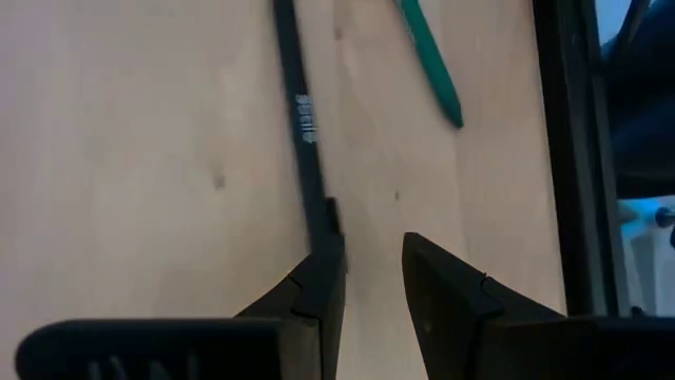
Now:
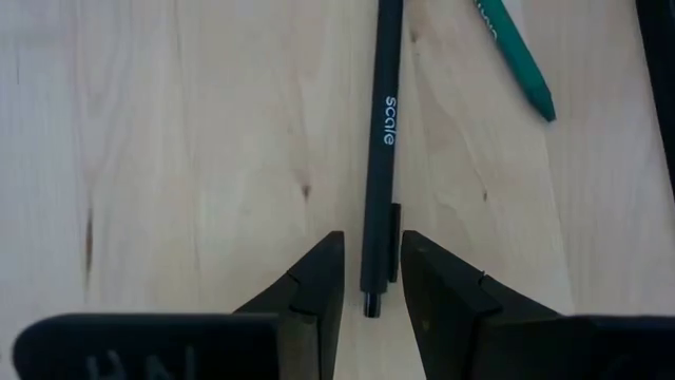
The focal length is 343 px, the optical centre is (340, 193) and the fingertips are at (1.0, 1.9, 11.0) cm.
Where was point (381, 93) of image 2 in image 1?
[293, 91]
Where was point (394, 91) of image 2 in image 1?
[305, 90]
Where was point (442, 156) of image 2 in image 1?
[358, 155]
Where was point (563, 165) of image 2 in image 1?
[468, 170]
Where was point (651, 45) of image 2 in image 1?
[545, 68]
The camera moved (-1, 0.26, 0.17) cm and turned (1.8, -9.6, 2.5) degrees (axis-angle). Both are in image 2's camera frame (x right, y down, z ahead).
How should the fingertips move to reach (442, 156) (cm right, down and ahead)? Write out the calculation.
In image 1: (358, 155)
Lens distortion: small
Without the rotation = (358, 155) rotated by (-1.8, 9.6, -2.5) degrees = (415, 163)
Parallax in x = 415 − 442 = -27 px
Pixels from centre = 415 − 340 = 75 px
Depth = (focal length × move right − pixels from centre × move ahead) / parallax = (343 × (-1) − 75 × 0.17) / (-27) = (-343 − 12.75) / (-27) = -355.75 / (-27) = 13.2 cm
Right of the camera = (x − centre x) × depth / focal length = (442 − 340) × 13.2 / 343 = 3.9 cm
Down from the camera = (y − centre y) × depth / focal length = (156 − 193) × 13.2 / 343 = -1.4 cm
From the fingertips = (right, down, depth) − fingertips = (3.9, -1.4, 13.2) − (1.0, 1.9, 11.0) = (2.9, -3.3, 2.2) cm
Between the fingers? no
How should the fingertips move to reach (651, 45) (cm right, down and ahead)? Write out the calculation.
In image 1: (545, 68)
Lens distortion: small
Without the rotation = (545, 68) rotated by (-1.8, 9.6, -2.5) degrees = (623, 54)
Parallax in x = 623 − 651 = -28 px
Pixels from centre = 623 − 340 = 283 px
Depth = (focal length × move right − pixels from centre × move ahead) / parallax = (343 × (-1) − 283 × 0.17) / (-28) = (-343 − 48.11) / (-28) = -391.11 / (-28) = 14.0 cm
Right of the camera = (x − centre x) × depth / focal length = (651 − 340) × 14.0 / 343 = 12.7 cm
Down from the camera = (y − centre y) × depth / focal length = (45 − 193) × 14.0 / 343 = -6.0 cm
From the fingertips = (right, down, depth) − fingertips = (12.7, -6.0, 14.0) − (1.0, 1.9, 11.0) = (11.7, -7.9, 3.0) cm
Between the fingers? no
